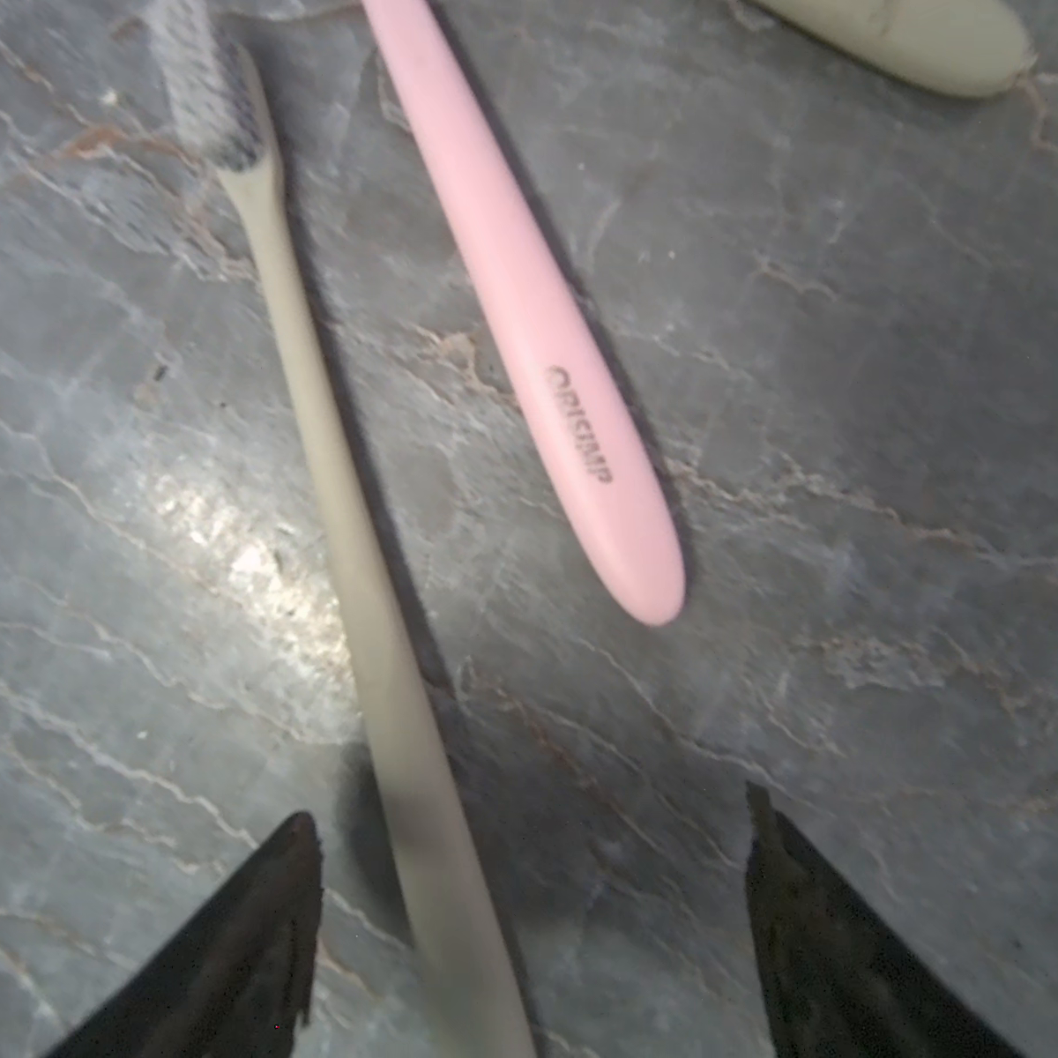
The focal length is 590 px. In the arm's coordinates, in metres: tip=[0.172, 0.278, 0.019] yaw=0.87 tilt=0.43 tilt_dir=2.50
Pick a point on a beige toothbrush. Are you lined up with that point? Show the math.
Beige toothbrush: pixel (322, 476)
Going straight down, the gripper lands at: (535, 822)
Offset right in the picture ~ -0.036 m
Offset up in the picture ~ 0.056 m
Picture right, in the arm's axes = (cos(yaw), sin(yaw)) = (cos(0.87), sin(0.87)) = (0.645, 0.764)
Picture up, in the arm's axes = (-sin(yaw), cos(yaw)) = (-0.764, 0.645)
Move = offset right * picture right + offset up * picture up = -0.036 * (0.645, 0.764) + 0.056 * (-0.764, 0.645) = (-0.066, 0.009) m
Goal = tip + move = (0.172, 0.278) + (-0.066, 0.009) = (0.106, 0.287) m
Length of the move = sqrt((-0.066)**2 + 0.009**2) = 0.067 m
Lined up (within 0.02 m)? 0.067 >= 0.02, so no
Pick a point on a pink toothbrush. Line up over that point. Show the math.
Pink toothbrush: pixel (525, 301)
Going straight down, the gripper lands at: (535, 822)
Offset right in the picture ~ -0.002 m
Offset up in the picture ~ 0.081 m
Picture right, in the arm's axes = (cos(yaw), sin(yaw)) = (cos(0.87), sin(0.87)) = (0.645, 0.764)
Picture up, in the arm's axes = (-sin(yaw), cos(yaw)) = (-0.764, 0.645)
Move = offset right * picture right + offset up * picture up = -0.002 * (0.645, 0.764) + 0.081 * (-0.764, 0.645) = (-0.063, 0.051) m
Goal = tip + move = (0.172, 0.278) + (-0.063, 0.051) = (0.109, 0.329) m
Length of the move = sqrt((-0.063)**2 + 0.051**2) = 0.081 m
Lined up to begin with (within 0.02 m)? 0.081 >= 0.02, so no
